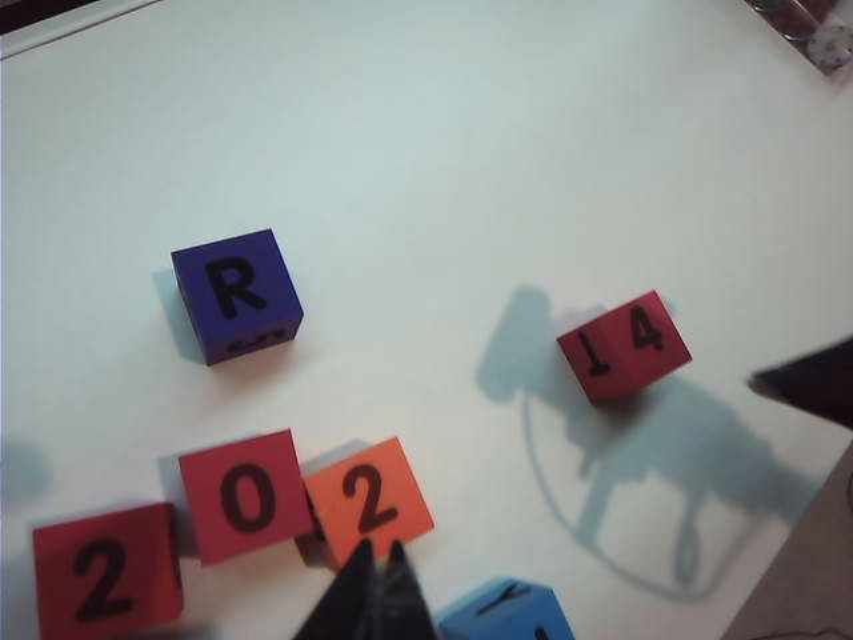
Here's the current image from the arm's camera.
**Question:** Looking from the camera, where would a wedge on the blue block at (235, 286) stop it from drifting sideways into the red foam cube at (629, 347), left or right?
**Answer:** Right

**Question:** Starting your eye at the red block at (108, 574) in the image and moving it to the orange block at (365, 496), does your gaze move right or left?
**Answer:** Right

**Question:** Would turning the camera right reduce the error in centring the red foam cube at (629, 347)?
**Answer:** Yes

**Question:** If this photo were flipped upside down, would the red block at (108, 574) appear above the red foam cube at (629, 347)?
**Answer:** Yes

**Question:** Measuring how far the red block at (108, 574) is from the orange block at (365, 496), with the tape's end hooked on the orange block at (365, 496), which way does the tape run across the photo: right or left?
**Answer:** Left

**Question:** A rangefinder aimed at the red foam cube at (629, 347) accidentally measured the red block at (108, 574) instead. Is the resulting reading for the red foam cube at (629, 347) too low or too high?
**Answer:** Too low

